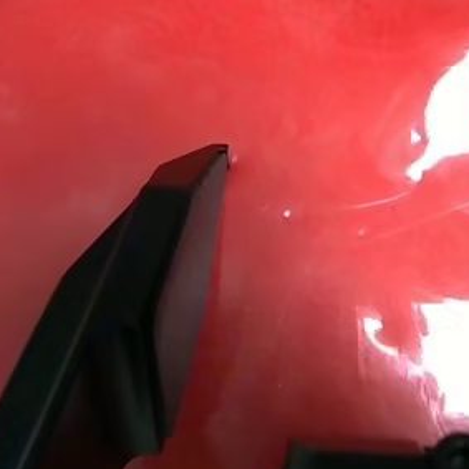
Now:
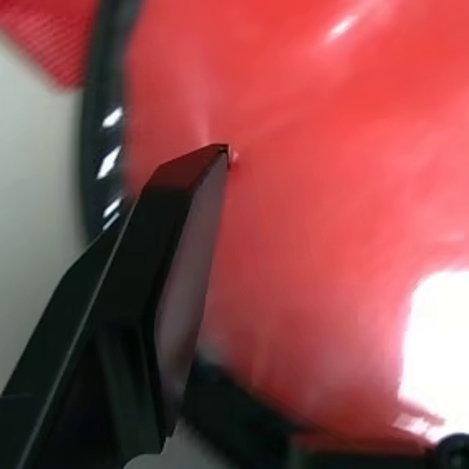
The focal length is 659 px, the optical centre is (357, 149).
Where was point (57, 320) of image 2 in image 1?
on the gripper
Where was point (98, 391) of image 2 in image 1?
on the gripper
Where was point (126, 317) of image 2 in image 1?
on the gripper
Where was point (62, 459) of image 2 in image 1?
on the gripper
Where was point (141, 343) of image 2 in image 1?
on the gripper
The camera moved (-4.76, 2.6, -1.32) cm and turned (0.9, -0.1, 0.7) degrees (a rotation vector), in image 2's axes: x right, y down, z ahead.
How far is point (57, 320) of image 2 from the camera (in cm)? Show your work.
In image 1: it moves with the camera, so can't triangulate
Depth by eye ~ 7.7 cm
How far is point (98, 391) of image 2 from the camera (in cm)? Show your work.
In image 1: it moves with the camera, so can't triangulate
Depth by eye ~ 7.7 cm
